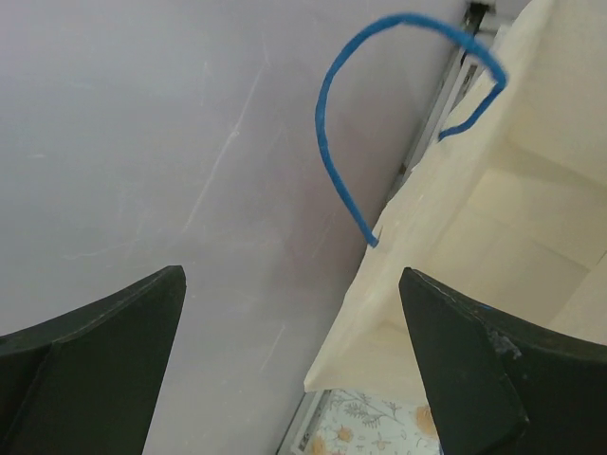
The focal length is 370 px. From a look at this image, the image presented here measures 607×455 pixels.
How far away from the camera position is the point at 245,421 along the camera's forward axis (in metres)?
0.42

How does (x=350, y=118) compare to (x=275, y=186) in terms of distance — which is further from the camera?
(x=350, y=118)

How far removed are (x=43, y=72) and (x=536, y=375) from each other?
172 millimetres

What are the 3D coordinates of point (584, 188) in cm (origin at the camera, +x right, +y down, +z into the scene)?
(31.7, -4.7, 40.3)

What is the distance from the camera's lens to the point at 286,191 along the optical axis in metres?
0.30

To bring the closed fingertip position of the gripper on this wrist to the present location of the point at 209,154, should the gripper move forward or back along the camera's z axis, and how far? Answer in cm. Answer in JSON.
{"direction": "forward", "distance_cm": 6.5}

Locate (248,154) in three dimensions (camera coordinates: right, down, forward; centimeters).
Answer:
(-3.1, -4.9, 24.2)

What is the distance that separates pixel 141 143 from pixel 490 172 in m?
0.41

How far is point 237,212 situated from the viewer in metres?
0.26

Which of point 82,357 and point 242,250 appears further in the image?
point 242,250

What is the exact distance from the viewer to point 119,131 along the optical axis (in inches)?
6.47

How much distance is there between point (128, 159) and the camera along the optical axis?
0.571 feet

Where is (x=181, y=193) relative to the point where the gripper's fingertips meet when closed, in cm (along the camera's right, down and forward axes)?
(-6.3, -3.9, 6.0)

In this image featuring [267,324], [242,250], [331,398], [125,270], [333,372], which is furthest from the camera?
[331,398]

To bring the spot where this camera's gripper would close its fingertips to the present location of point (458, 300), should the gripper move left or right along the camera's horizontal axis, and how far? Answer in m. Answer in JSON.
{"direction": "right", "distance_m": 0.047}

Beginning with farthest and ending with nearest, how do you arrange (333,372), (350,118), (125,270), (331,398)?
(331,398) → (350,118) → (333,372) → (125,270)

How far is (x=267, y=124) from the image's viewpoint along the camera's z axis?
0.25m

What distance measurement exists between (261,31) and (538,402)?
212 mm

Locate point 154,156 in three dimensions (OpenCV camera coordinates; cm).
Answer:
(-7.1, -3.7, 18.5)

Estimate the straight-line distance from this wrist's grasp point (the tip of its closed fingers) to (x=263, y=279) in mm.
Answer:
177

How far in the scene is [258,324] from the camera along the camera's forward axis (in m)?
0.35

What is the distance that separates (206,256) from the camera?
0.25 meters

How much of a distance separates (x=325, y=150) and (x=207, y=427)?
0.917 ft

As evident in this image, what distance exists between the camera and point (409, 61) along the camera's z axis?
403mm

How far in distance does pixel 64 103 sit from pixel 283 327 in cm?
30.9

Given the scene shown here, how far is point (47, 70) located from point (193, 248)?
0.414ft
